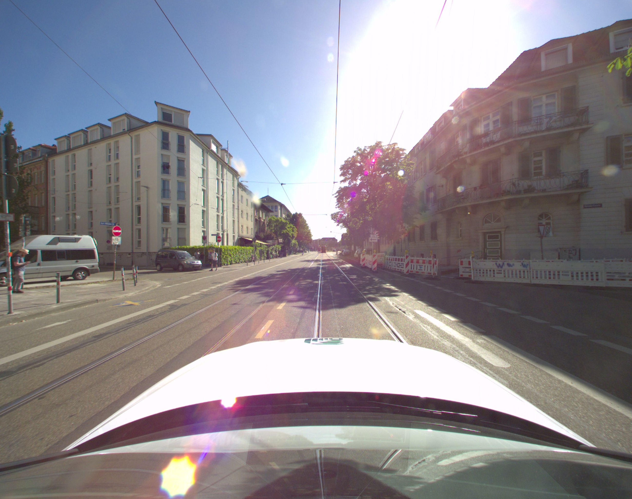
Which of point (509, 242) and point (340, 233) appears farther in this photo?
point (340, 233)

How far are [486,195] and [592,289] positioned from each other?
8.68 meters

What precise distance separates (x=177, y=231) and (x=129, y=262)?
280 inches

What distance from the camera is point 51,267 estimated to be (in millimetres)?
13432

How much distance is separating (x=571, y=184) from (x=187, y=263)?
25925mm

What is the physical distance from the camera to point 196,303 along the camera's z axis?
6936 mm

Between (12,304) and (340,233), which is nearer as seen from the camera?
(12,304)

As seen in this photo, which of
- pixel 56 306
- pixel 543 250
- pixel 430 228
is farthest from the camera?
pixel 430 228

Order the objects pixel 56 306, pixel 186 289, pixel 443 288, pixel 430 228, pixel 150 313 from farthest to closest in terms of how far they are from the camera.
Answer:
1. pixel 430 228
2. pixel 186 289
3. pixel 443 288
4. pixel 56 306
5. pixel 150 313

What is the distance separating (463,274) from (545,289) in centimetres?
397

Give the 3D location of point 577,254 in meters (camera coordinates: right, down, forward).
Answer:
(14.10, 0.32, 12.97)

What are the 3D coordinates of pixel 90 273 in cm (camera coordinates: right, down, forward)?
(-1477, 160, 1519)

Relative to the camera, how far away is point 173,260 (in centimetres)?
1949

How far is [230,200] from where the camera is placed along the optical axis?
4006cm

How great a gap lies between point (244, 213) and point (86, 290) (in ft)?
128

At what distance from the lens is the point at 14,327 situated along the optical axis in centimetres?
505

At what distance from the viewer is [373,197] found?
2612 centimetres

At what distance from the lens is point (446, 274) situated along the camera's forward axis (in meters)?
14.7

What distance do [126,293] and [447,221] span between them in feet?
69.3

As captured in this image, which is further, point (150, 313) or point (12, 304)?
point (12, 304)

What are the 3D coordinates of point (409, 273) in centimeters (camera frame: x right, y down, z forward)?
(586, 166, 1554)

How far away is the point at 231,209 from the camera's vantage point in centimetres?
4065

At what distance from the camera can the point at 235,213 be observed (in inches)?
1667
